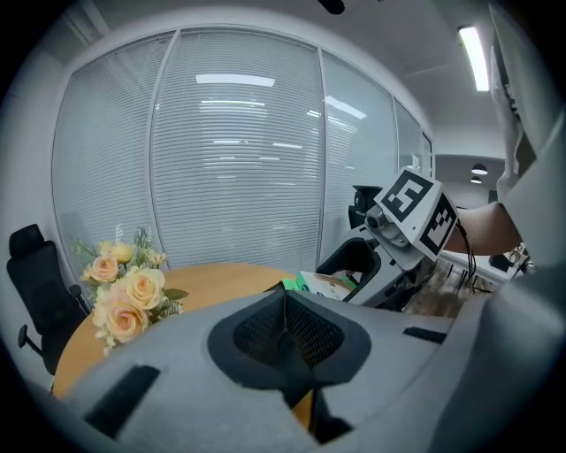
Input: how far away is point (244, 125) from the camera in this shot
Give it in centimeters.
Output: 64 cm from the camera.
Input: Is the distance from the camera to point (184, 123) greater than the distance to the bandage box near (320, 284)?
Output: Yep
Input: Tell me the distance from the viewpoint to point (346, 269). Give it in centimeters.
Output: I'd say 22 cm.
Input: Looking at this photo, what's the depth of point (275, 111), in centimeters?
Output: 67 cm from the camera.
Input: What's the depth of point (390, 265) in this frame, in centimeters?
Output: The depth is 12 cm.
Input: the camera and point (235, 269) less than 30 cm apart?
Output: Nope
